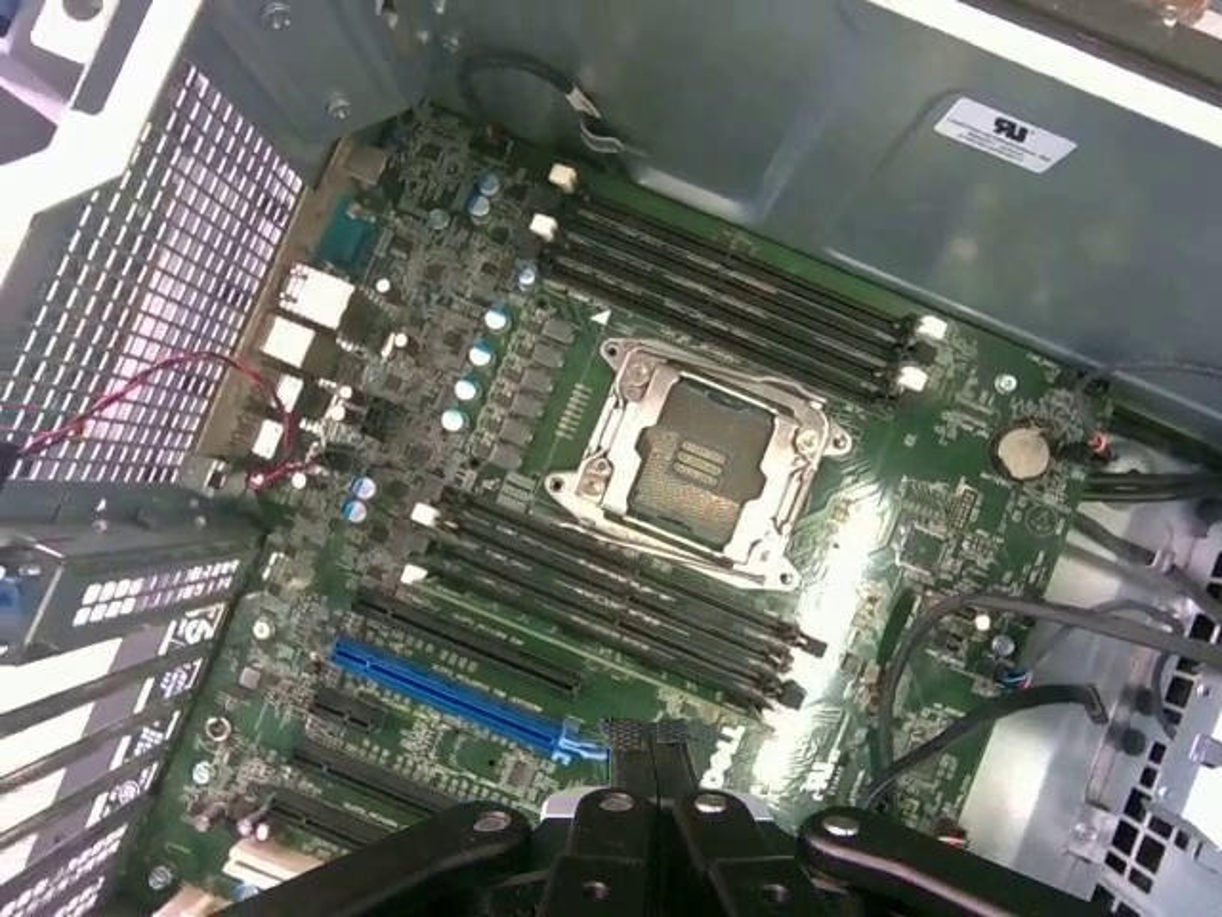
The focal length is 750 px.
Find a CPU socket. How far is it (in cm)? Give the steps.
Location: (694, 476)
Opposite edges: (598, 426), (805, 499)
Apparent size = sqrt((805 - 598)^2 + (499 - 426)^2) = 219 px
True size ≈ 8.3 cm
Depth = focal length * true size / apparent size = 750 * 8.3 / 219 = 28.4 cm
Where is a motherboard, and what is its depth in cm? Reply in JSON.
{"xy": [652, 467], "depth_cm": 28.6}
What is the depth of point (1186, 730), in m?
0.216
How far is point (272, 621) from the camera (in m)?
0.285
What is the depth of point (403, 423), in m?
0.289
